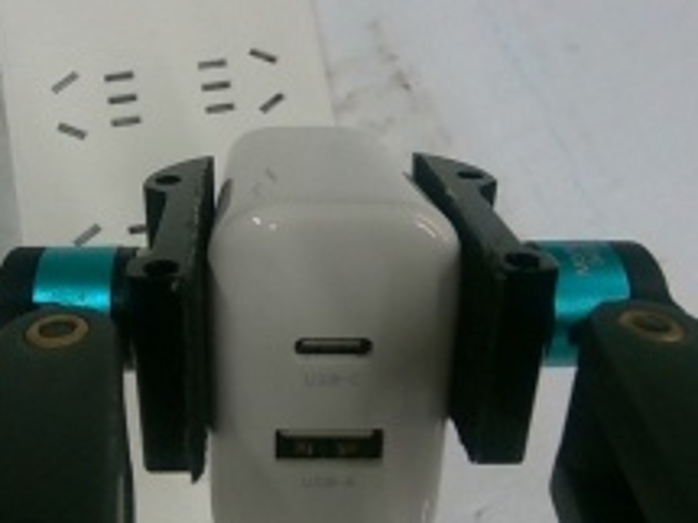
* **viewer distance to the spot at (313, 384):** 0.093 metres
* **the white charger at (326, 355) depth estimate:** 0.091 metres
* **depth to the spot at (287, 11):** 0.194 metres
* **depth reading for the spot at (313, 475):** 0.097 metres
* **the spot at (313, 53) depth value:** 0.194 metres
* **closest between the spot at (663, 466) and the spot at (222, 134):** The spot at (663, 466)
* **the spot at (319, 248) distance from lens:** 0.087 metres
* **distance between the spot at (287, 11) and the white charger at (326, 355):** 0.132 metres
